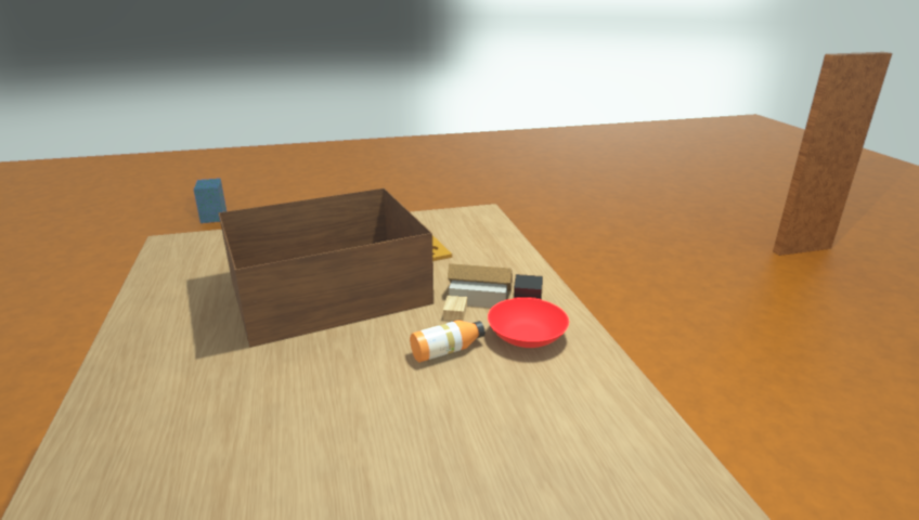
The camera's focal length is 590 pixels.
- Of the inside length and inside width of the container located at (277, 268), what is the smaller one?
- 27.9 centimeters
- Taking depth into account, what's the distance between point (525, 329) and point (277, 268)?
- 45.8 centimeters
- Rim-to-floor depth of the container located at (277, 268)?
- 15.5 centimeters
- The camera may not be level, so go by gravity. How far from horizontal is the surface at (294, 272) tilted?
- 90 degrees
